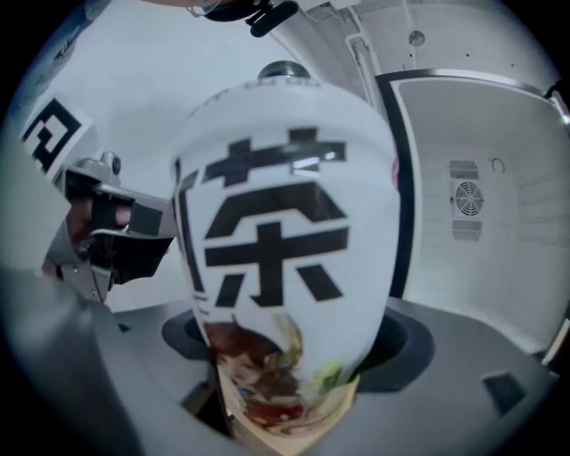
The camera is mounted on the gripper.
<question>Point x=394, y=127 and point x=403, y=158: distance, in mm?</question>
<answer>48 mm.</answer>
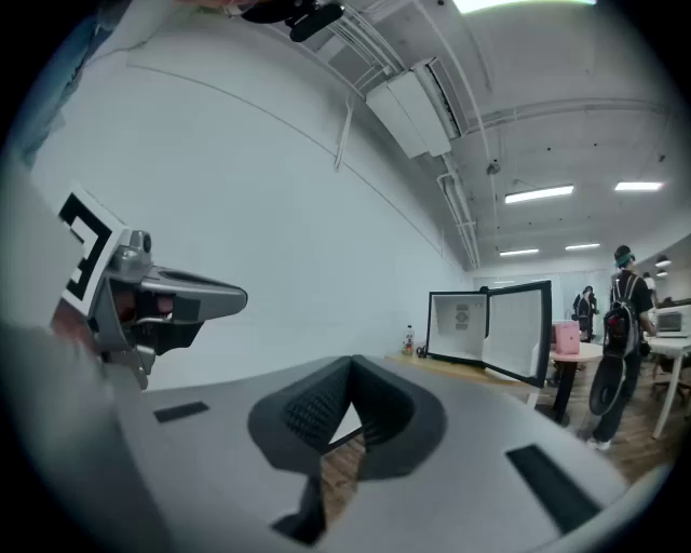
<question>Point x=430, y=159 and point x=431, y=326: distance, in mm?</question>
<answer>2695 mm.</answer>
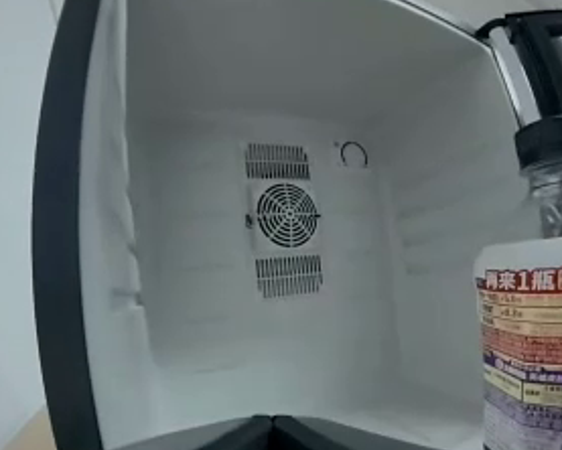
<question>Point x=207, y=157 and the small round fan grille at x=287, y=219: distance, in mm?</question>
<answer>124 mm.</answer>
